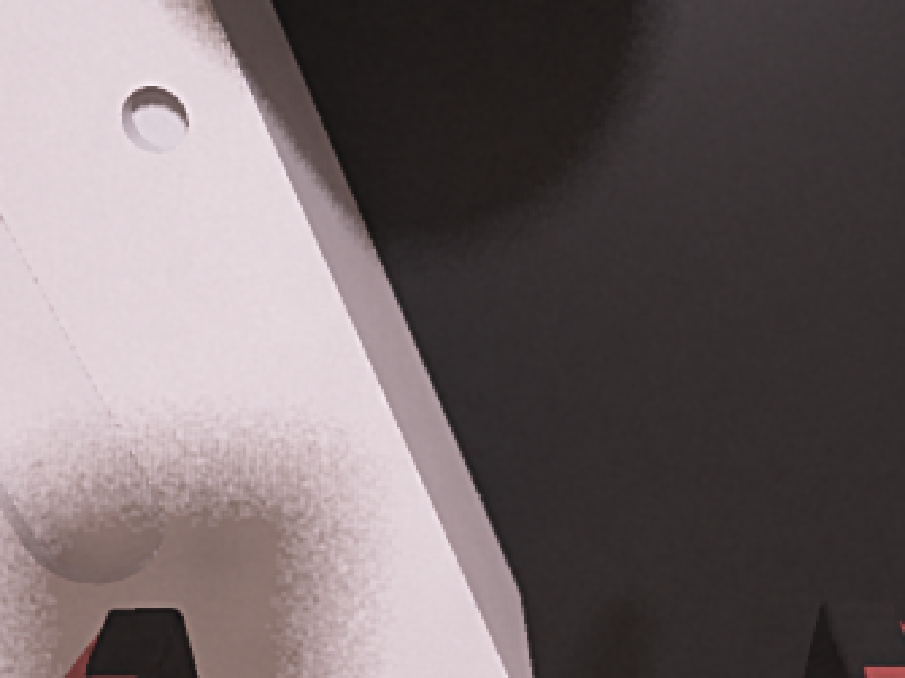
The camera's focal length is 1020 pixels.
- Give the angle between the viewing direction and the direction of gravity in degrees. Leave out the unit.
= 18
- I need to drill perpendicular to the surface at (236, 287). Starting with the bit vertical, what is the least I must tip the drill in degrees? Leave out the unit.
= 0
